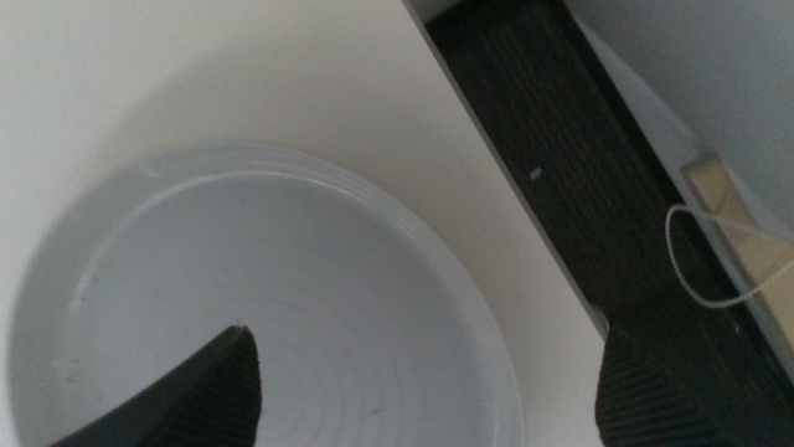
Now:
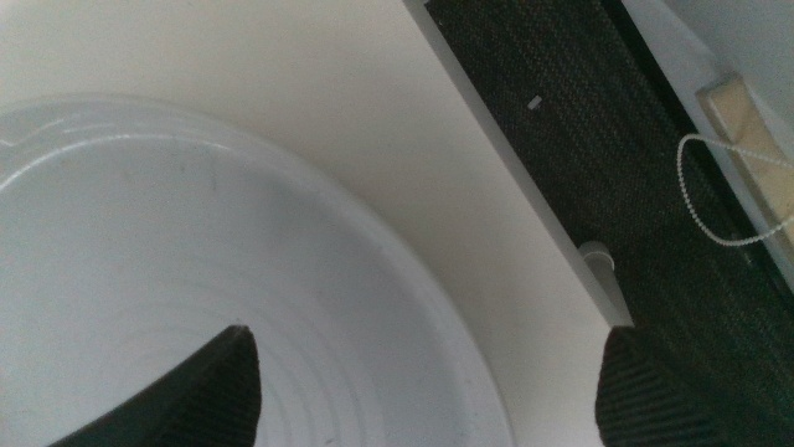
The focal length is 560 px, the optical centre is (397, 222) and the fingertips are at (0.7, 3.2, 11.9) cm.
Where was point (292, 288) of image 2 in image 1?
[358, 288]
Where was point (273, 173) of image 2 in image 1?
[355, 202]
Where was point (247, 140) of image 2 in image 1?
[342, 177]
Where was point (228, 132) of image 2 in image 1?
[329, 170]
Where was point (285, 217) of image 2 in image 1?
[359, 235]
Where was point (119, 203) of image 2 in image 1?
[234, 220]
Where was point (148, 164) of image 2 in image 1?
[261, 192]
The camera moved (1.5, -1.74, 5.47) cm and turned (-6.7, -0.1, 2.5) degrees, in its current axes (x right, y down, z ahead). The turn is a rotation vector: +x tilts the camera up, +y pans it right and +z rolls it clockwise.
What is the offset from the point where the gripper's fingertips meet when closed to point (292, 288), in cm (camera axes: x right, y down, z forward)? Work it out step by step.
In image 1: (358, 288)
Lens distortion: small
Corrected for the turn = (358, 288) rotated by (6.7, 0.1, -2.5) degrees = (361, 224)
Shift in x = 361 - 292 = 69 px
Pixels from centre = 361 - 397 = -36 px
Depth = (focal length × move right - pixels from centre × move ahead) / shift = (560 × 1.5 - (-36) × 5.47) / 69 = (840 - (-196.92)) / 69 = 1036.92 / 69 = 15.0 cm
Right of the camera = (x - centre x) × depth / focal length = (292 - 397) × 15.0 / 560 = -2.8 cm
Down from the camera = (y - centre y) × depth / focal length = (288 - 222) × 15.0 / 560 = 1.8 cm
From the fingertips = (right, down, depth) - fingertips = (-2.8, 1.8, 15.0) - (0.7, 3.2, 11.9) = (-3.5, -1.4, 3.1) cm
Between the fingers? no
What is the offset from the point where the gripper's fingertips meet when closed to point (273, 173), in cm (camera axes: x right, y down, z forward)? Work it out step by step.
In image 1: (355, 202)
Lens distortion: small
Corrected for the turn = (355, 202) rotated by (6.7, 0.1, -2.5) degrees = (353, 138)
Shift in x = 353 - 273 = 80 px
Pixels from centre = 353 - 397 = -44 px
Depth = (focal length × move right - pixels from centre × move ahead) / shift = (560 × 1.5 - (-44) × 5.47) / 80 = (840 - (-240.68)) / 80 = 1080.68 / 80 = 13.5 cm
Right of the camera = (x - centre x) × depth / focal length = (273 - 397) × 13.5 / 560 = -3.0 cm
Down from the camera = (y - centre y) × depth / focal length = (173 - 222) × 13.5 / 560 = -1.2 cm
From the fingertips = (right, down, depth) - fingertips = (-3.0, -1.2, 13.5) - (0.7, 3.2, 11.9) = (-3.7, -4.4, 1.6) cm
Between the fingers? no
